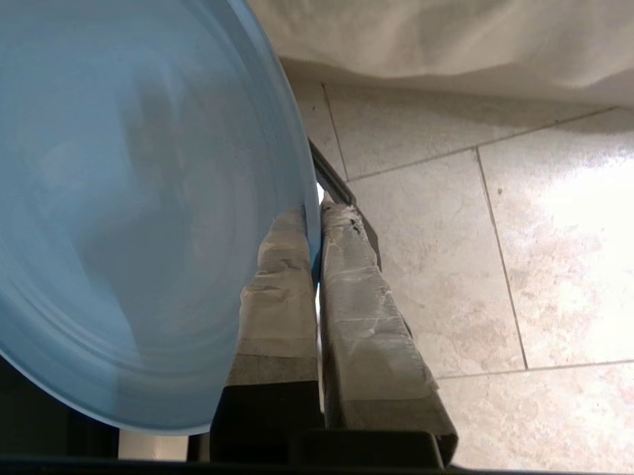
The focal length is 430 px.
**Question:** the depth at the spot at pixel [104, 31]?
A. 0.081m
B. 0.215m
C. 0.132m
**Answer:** C.

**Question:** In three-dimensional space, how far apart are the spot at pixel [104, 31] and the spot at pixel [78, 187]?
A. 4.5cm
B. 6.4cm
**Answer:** B.

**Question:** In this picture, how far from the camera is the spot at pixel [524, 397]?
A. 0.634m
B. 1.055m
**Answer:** A.

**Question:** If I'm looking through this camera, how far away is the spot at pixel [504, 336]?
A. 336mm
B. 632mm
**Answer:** B.

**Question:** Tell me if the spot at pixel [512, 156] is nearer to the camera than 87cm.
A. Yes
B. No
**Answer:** A.

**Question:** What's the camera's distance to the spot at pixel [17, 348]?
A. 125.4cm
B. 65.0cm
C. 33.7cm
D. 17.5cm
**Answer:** D.

